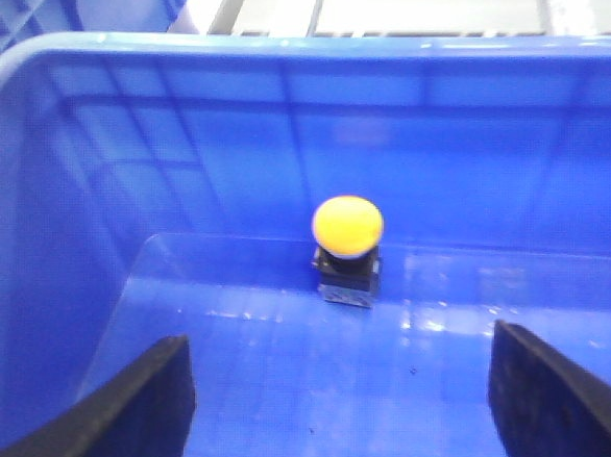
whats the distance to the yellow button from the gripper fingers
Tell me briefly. Around 17.1 cm to the yellow button.
